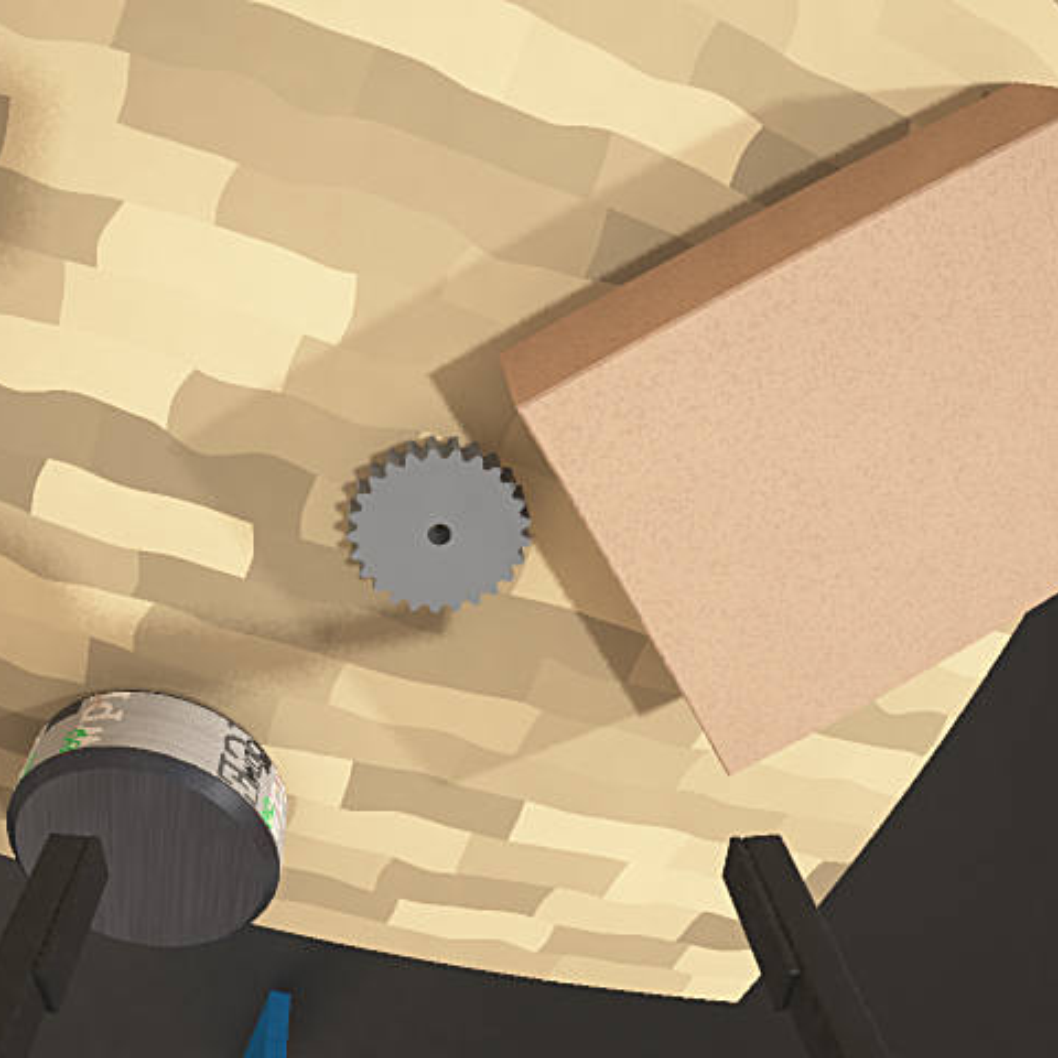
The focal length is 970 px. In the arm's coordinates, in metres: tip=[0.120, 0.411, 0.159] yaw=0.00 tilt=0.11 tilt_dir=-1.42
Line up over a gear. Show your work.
Gear: at (433, 499)
Spot straight below the gripper: (407, 557)
Error right in the image ≈ 0.006 m
Error up in the image ≈ 0.017 m
Image right, in the arm's axes = (cos(yaw), sin(yaw)) = (cos(0.00), sin(0.00)) = (1.000, 0.000)
Image up, in the arm's axes = (-sin(yaw), cos(yaw)) = (0.000, 1.000)
Move = error right * image right + error up * image up = 0.006 * (1.000, 0.000) + 0.017 * (0.000, 1.000) = (0.006, 0.017) m
New position = tip + move = (0.120, 0.411) + (0.006, 0.017) = (0.126, 0.428) m
Length of the move = sqrt(0.006^2 + 0.017^2) = 0.018 m
Lined up to begin with (within 0.02 m)? 0.018 < 0.02, so yes
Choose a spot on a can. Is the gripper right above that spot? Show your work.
Can: at (157, 814)
Spot straight below the gripper: (407, 557)
Error right in the image ≈ -0.071 m
Error up in the image ≈ -0.068 m
Image right, in the arm's axes = (cos(yaw), sin(yaw)) = (cos(0.00), sin(0.00)) = (1.000, 0.000)
Image up, in the arm's axes = (-sin(yaw), cos(yaw)) = (0.000, 1.000)
Move = error right * image right + error up * image up = -0.071 * (1.000, 0.000) + (-0.068) * (0.000, 1.000) = (-0.071, -0.068) m
New position = tip + move = (0.120, 0.411) + (-0.071, -0.068) = (0.049, 0.343) m
Length of the move = sqrt((-0.071)^2 + (-0.068)^2) = 0.098 m
Lined up (within 0.02 m)? 0.098 >= 0.02, so no
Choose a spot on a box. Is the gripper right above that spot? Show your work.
Box: at (871, 415)
Spot straight below the gripper: (407, 557)
Error right in the image ≈ 0.104 m
Error up in the image ≈ 0.054 m
Image right, in the arm's axes = (cos(yaw), sin(yaw)) = (cos(0.00), sin(0.00)) = (1.000, 0.000)
Image up, in the arm's axes = (-sin(yaw), cos(yaw)) = (0.000, 1.000)
Move = error right * image right + error up * image up = 0.104 * (1.000, 0.000) + 0.054 * (0.000, 1.000) = (0.104, 0.054) m
New position = tip + move = (0.120, 0.411) + (0.104, 0.054) = (0.224, 0.465) m
Length of the move = sqrt(0.104^2 + 0.054^2) = 0.117 m
Lined up (within 0.02 m)? 0.117 >= 0.02, so no
